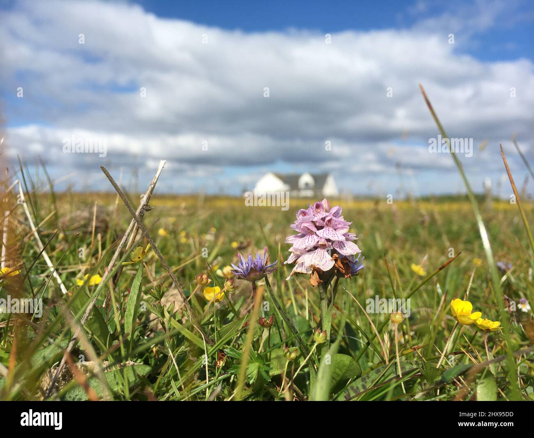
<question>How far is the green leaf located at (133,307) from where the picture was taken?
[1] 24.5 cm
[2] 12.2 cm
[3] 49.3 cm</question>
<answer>[1]</answer>
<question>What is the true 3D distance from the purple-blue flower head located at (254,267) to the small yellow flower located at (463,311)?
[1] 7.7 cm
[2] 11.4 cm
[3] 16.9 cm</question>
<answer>[2]</answer>
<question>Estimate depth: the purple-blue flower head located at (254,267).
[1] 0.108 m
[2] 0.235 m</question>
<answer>[2]</answer>
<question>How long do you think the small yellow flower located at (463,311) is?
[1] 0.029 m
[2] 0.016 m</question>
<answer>[2]</answer>
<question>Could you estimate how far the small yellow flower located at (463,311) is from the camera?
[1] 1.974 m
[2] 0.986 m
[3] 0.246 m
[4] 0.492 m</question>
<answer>[3]</answer>
